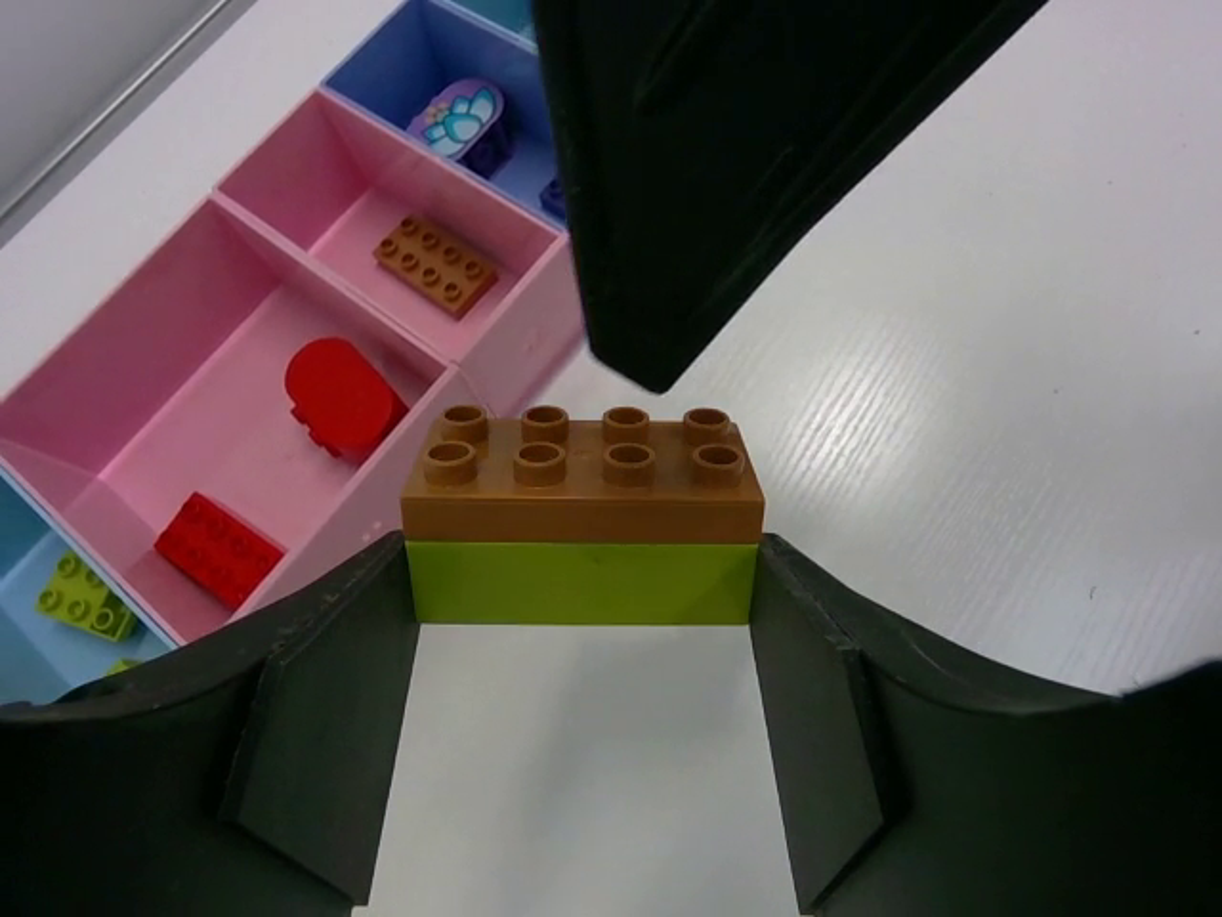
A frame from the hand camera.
Checking: how far is the orange lego at 434,262 from my camera right now?
A: 0.393 m
B: 1.827 m
C: 0.656 m
D: 1.095 m
-> A: 0.393 m
How long is the yellow-green brick at 464,581 please?
A: 0.036 m
B: 0.021 m
C: 0.062 m
D: 0.108 m
-> C: 0.062 m
gripper aperture needed for the orange lego at 434,262?
A: 0.003 m
B: 0.016 m
C: 0.034 m
D: 0.007 m
-> C: 0.034 m
please estimate depth for the yellow-green brick at 464,581
A: 0.298 m
B: 0.650 m
C: 1.420 m
D: 0.136 m
-> D: 0.136 m
I'd like to know the distance between the yellow-green lego at 79,600 and the yellow-green brick at 464,581.
A: 0.151 m
B: 0.300 m
-> B: 0.300 m
